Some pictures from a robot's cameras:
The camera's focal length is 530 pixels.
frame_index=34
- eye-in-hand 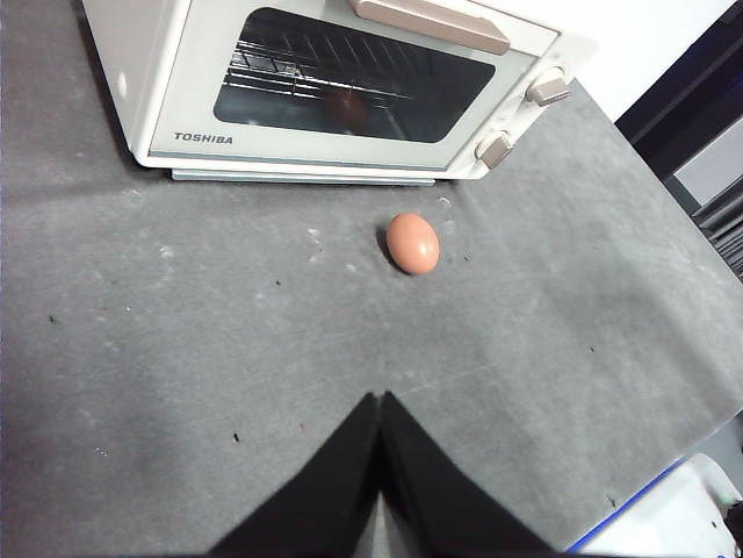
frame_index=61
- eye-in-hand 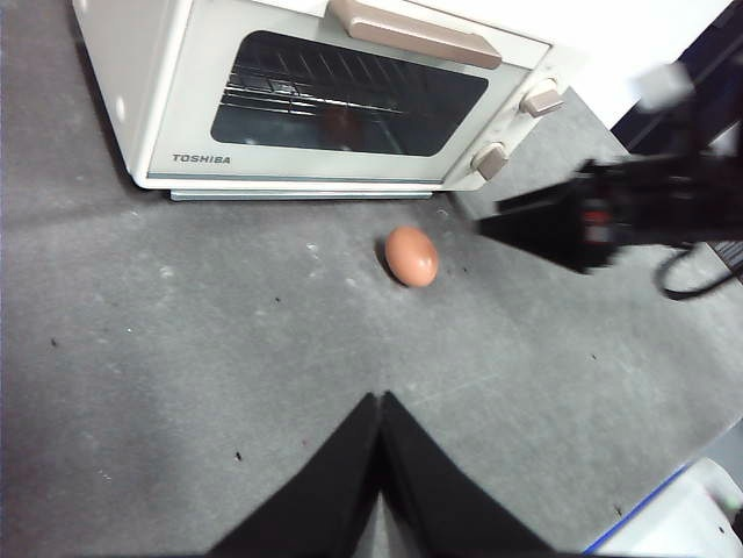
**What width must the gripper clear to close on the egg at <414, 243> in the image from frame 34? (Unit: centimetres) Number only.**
4.8

